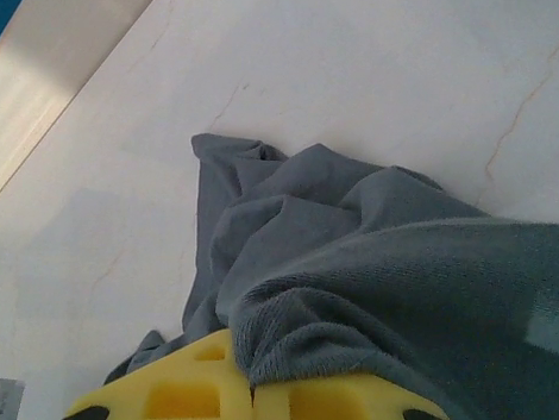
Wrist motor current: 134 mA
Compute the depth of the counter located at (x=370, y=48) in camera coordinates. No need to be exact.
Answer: Around 14 inches
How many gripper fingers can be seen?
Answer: Two fingers
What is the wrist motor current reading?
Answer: The wrist motor current is 134 mA.
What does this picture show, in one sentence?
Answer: A yellow gripper is at a fold of a crumpled grey cloth on a pale, veined surface.
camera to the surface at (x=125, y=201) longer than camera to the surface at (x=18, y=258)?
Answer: Nope
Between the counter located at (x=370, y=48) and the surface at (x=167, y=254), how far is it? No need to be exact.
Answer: Around 11 inches
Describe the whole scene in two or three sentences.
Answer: A crumpled dark grey cloth lies on a pale surface with thin brownish veins, like marble. Yellow gripper fingers reach in from the bottom edge and meet a fold of the cloth. A light-coloured strip runs across the top left corner.
